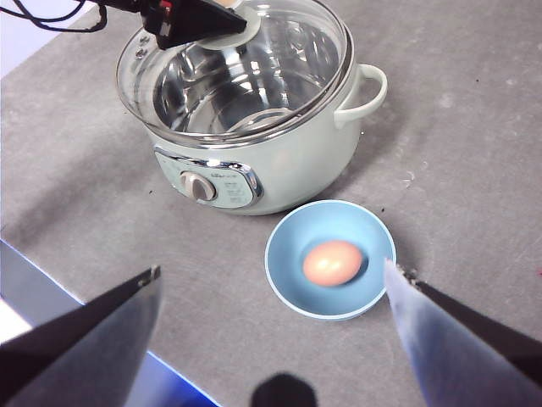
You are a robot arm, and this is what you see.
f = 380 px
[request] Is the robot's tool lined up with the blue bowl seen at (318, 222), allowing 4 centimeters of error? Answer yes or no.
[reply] no
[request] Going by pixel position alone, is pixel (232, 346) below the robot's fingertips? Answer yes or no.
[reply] yes
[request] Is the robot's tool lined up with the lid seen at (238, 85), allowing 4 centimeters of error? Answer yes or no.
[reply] no
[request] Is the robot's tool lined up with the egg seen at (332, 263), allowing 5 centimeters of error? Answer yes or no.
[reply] no
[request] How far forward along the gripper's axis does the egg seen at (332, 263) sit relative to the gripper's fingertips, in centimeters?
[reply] 20.4 centimeters
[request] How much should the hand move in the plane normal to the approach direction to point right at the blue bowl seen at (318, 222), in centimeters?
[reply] right by 4.3 centimeters, down by 9.0 centimeters
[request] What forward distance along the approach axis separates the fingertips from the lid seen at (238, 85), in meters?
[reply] 0.401 meters
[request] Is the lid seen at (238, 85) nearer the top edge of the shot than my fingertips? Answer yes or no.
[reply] yes
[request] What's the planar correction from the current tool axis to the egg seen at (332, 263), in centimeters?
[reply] right by 5.3 centimeters, down by 11.4 centimeters
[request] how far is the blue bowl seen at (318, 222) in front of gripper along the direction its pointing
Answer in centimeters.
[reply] 24.6 centimeters
